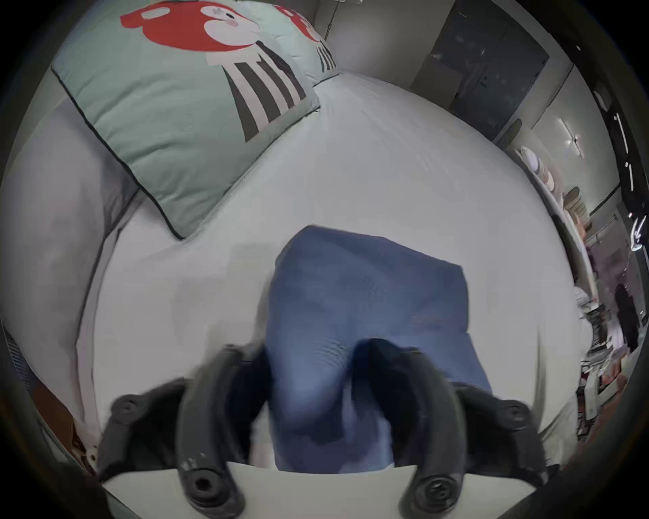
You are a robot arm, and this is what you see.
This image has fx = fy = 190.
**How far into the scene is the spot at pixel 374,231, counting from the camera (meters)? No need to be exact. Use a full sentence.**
Along the camera's viewing axis, the spot at pixel 374,231 is 0.23 m out.

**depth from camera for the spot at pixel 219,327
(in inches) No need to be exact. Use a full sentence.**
From the lens, the spot at pixel 219,327 is about 6 in away.

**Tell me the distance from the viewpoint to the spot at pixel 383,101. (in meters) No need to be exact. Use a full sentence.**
The spot at pixel 383,101 is at a depth of 0.50 m.

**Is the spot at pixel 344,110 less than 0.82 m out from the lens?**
Yes.

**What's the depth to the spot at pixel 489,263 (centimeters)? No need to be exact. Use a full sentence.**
The z-distance from the camera to the spot at pixel 489,263 is 25 cm.

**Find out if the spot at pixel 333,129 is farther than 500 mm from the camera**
No.

